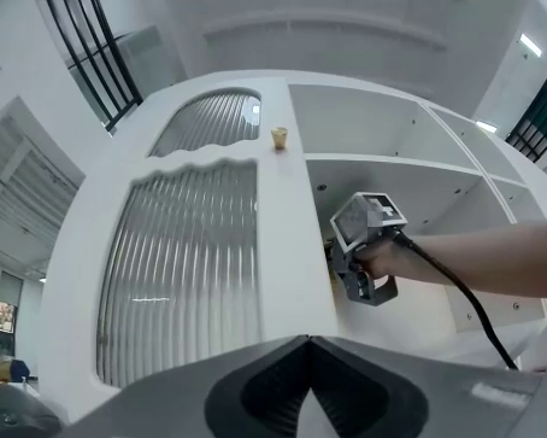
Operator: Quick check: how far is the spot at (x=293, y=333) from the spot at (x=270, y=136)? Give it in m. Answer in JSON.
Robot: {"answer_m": 0.237}
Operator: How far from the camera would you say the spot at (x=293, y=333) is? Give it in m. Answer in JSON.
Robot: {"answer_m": 0.116}
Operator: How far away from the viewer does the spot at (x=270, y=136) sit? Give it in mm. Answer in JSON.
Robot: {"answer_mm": 247}
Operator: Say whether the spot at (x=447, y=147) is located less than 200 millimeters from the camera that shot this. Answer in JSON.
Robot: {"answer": false}
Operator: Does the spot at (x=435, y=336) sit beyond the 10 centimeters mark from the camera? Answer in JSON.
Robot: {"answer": true}
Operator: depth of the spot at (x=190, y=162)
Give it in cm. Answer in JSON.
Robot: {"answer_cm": 22.9}
